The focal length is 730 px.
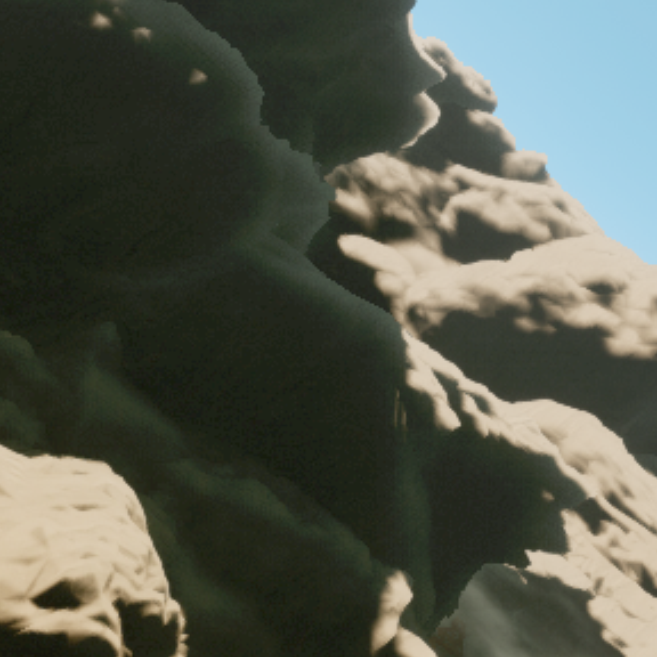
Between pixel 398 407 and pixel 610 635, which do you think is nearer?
pixel 398 407

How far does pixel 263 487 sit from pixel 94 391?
8.47m

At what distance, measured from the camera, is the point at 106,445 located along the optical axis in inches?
979

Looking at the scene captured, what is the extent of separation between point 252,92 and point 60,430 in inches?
661

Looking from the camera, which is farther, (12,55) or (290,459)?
(290,459)

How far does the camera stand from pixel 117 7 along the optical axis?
88.9 feet

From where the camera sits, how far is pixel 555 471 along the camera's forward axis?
45250 millimetres

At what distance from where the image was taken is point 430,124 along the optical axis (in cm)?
6834

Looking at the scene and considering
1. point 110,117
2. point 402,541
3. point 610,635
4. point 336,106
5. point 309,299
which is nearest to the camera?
point 110,117

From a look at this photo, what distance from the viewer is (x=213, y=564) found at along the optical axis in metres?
25.3

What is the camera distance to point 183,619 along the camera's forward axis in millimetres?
21019

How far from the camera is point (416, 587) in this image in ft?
121

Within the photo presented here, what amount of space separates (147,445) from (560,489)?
27887 millimetres

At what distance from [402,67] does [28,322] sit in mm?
42418

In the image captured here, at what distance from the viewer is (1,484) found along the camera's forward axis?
1697 centimetres

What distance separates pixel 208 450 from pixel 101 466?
35.1 feet

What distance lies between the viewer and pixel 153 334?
105ft

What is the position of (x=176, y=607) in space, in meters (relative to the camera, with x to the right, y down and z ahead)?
(-4.13, 7.51, 20.37)

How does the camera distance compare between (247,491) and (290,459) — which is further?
(290,459)

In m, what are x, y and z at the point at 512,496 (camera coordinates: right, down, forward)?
(10.65, 9.58, 43.38)

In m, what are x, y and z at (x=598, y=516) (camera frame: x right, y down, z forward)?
(23.73, 16.29, 65.84)

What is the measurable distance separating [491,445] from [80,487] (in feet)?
91.8

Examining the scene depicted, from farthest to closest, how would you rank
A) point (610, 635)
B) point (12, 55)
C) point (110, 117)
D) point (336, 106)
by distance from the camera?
point (336, 106) > point (610, 635) > point (110, 117) > point (12, 55)
